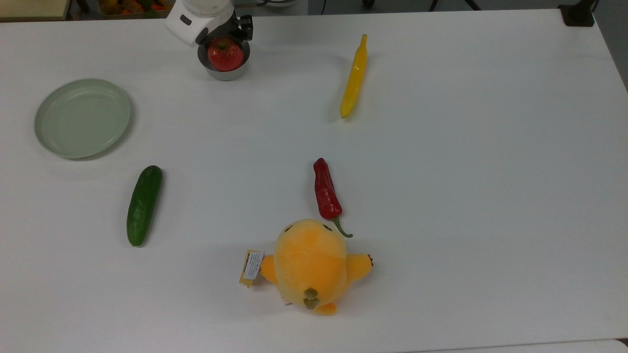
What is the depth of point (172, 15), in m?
0.76
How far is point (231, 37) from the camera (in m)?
0.90
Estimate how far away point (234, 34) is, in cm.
90.3
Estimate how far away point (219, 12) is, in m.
0.75
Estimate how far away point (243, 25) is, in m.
0.88
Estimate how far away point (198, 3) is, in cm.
71.5
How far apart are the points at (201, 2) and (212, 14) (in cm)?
3.6
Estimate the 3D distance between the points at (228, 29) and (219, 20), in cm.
6.3
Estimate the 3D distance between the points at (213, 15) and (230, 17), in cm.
7.1
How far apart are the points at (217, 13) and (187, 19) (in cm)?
5.4
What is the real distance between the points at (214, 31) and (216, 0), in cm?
10.8
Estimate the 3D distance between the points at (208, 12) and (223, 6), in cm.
2.9
